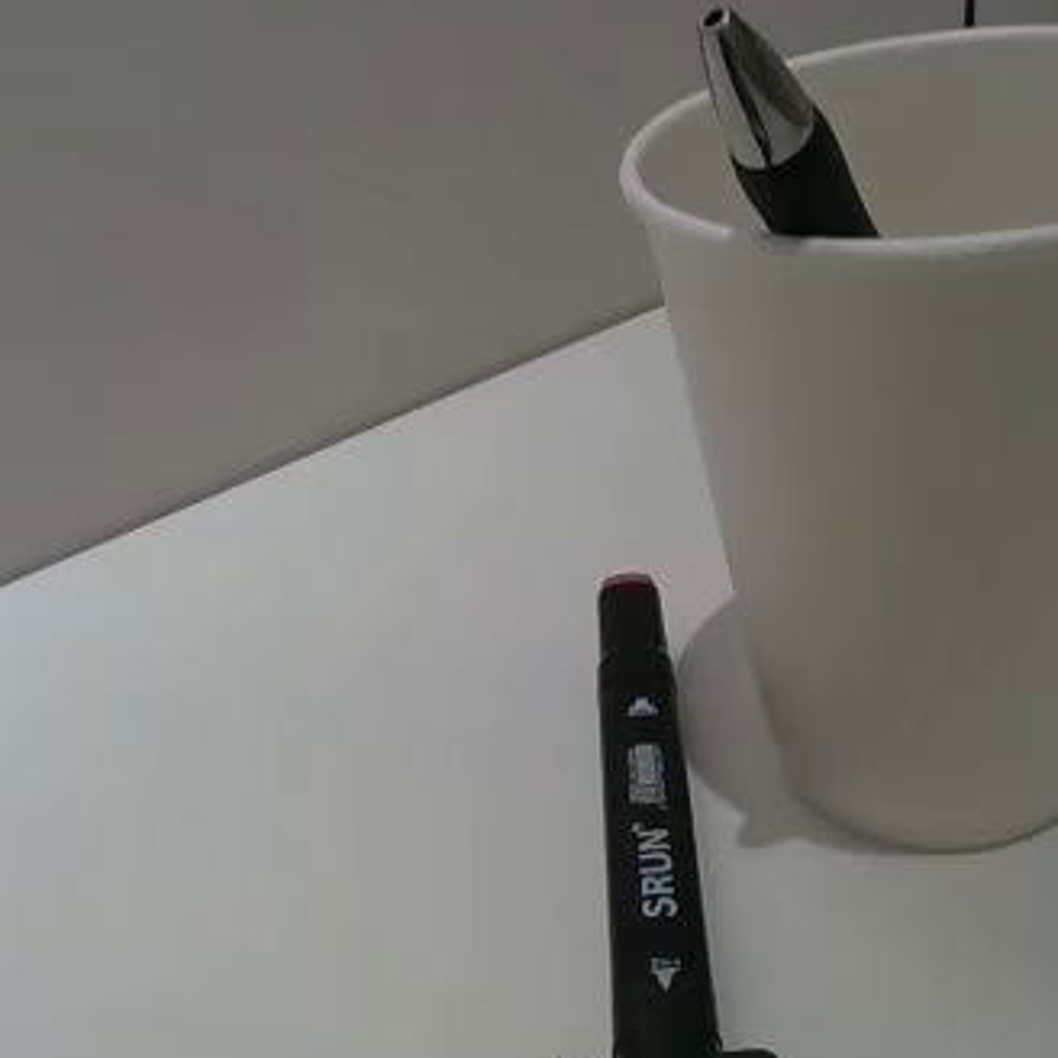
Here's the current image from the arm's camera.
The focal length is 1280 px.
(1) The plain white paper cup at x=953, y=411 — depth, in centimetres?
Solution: 15.7 centimetres
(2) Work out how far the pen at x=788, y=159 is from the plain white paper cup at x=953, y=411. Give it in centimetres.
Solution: 3.7 centimetres
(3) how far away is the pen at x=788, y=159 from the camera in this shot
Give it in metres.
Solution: 0.140 metres
